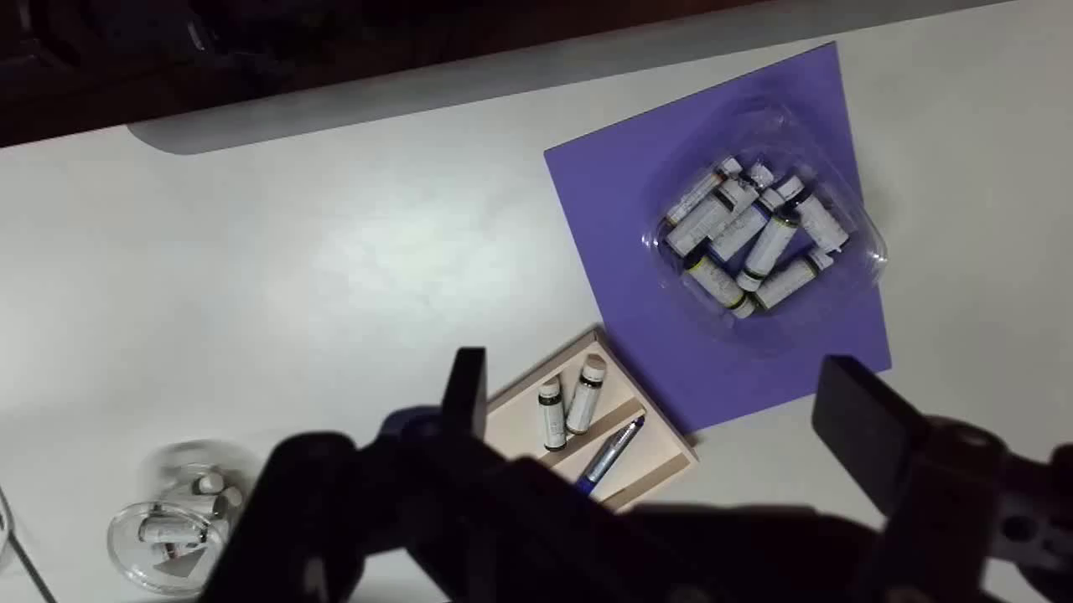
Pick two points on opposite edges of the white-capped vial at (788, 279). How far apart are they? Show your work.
True span ≈ 7.3 cm
Endpoints: (757, 300), (826, 254)
Apparent span = √((826 − 757)² + (300 − 254)²) = 83 px
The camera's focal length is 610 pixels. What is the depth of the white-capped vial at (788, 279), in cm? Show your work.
Distance from the camera = focal length × true span ÷ apparent span = 610 × 7.3 ÷ 83 = 53.7 cm
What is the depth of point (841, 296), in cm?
59.0
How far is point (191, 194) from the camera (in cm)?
56.0
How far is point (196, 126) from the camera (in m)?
0.554
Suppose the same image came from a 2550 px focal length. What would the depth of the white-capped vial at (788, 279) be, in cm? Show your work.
Distance from the camera = focal length × true span ÷ apparent span = 2550 × 7.3 ÷ 83 = 224.3 cm
